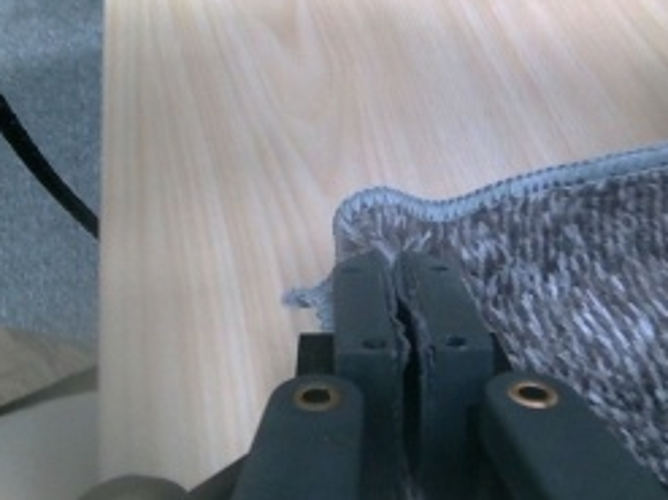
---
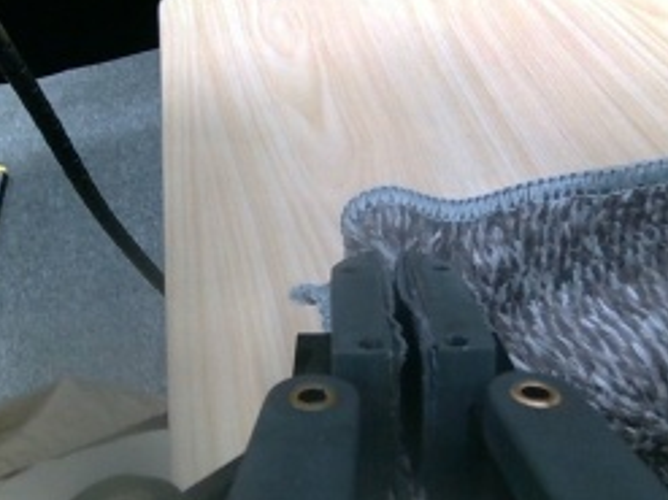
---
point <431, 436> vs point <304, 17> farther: point <304, 17>
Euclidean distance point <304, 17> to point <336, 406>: 30 cm
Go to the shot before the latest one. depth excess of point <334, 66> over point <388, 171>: 3 cm
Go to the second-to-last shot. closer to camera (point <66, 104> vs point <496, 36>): point <496, 36>
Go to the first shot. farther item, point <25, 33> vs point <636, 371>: point <25, 33>
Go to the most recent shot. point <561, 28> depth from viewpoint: 28 cm
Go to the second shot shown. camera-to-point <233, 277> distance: 22 cm
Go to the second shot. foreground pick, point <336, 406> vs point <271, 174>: point <336, 406>
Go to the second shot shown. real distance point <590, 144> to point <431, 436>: 19 cm
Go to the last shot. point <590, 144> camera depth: 23 cm
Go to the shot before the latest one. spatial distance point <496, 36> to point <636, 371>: 14 cm
